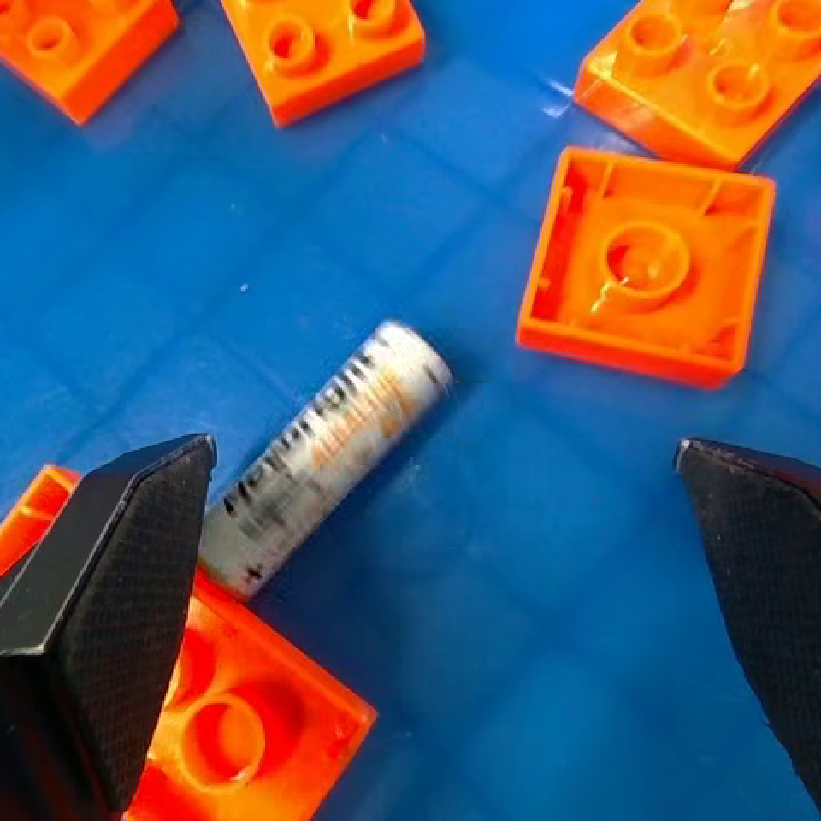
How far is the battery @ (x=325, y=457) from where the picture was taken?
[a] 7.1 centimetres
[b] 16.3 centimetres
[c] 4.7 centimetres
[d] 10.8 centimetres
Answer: d
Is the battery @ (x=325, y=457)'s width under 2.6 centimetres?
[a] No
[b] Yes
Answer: b
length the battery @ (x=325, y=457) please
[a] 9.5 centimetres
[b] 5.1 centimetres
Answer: b
